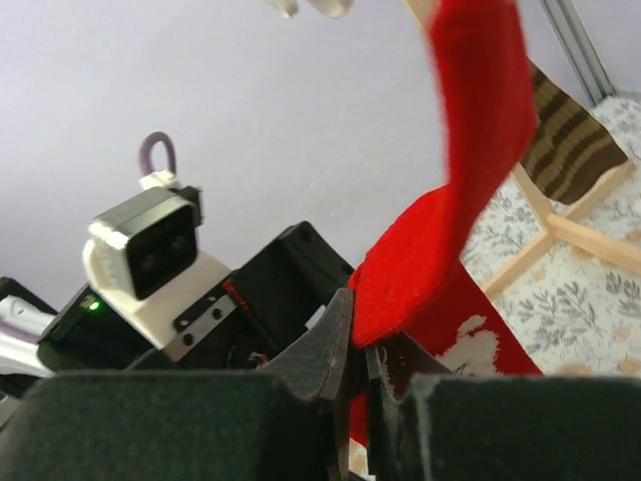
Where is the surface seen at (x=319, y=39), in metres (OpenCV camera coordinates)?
(0.000, -0.304, 0.660)

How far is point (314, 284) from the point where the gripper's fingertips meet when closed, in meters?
0.11

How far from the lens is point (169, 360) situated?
204 mm

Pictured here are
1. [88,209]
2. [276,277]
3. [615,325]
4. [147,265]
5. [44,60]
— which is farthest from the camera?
[88,209]

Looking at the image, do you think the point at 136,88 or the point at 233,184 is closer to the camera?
the point at 136,88

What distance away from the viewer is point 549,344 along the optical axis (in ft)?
1.52

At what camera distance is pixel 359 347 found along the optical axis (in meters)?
0.10

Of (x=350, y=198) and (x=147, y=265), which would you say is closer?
(x=147, y=265)

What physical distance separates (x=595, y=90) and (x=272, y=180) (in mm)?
585

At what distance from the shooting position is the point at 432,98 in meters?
0.71

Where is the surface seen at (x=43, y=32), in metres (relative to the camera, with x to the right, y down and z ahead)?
(-0.373, -0.282, 0.623)

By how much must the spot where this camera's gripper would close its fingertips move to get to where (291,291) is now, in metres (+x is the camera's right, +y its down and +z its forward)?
(-0.030, 0.010, 0.108)

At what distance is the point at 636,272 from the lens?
433mm

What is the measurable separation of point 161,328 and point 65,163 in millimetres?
588

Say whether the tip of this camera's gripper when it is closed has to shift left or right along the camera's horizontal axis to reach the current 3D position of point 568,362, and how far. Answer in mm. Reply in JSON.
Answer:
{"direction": "right", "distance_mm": 250}

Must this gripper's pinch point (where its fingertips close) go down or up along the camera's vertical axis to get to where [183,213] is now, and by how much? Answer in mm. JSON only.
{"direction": "up", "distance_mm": 33}

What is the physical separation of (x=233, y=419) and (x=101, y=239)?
0.638ft

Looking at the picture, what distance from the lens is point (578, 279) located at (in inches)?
19.45

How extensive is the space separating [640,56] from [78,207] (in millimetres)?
895

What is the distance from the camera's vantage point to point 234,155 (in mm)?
716

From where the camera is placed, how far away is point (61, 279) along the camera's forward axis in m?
0.77

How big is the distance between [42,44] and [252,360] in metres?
0.61

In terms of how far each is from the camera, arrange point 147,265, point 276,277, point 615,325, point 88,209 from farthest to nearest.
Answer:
point 88,209 > point 615,325 > point 276,277 > point 147,265

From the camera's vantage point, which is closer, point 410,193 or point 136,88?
point 136,88

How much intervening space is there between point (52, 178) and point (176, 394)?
786 millimetres

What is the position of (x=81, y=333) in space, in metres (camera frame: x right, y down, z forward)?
(-0.134, 0.052, 0.255)

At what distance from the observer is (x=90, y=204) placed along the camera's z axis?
2.382 feet
